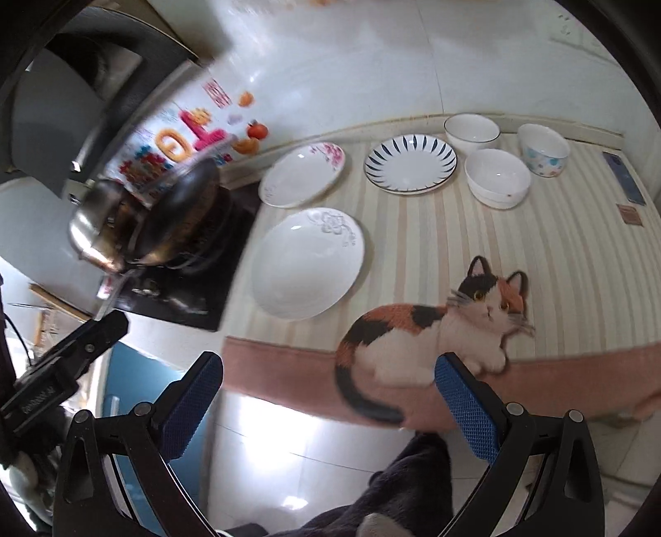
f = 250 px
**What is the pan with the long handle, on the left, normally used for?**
Cooking or frying food

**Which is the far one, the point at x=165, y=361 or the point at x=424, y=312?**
the point at x=165, y=361

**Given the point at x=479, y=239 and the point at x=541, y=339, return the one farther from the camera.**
the point at x=479, y=239

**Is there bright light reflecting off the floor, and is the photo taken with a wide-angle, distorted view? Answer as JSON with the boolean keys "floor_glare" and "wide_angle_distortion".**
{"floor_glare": true, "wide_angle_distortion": true}

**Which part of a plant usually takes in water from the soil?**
The roots

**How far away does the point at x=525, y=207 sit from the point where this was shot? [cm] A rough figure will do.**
about 34 centimetres

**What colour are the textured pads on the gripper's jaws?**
Blue

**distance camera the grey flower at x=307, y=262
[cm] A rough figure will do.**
about 44 centimetres

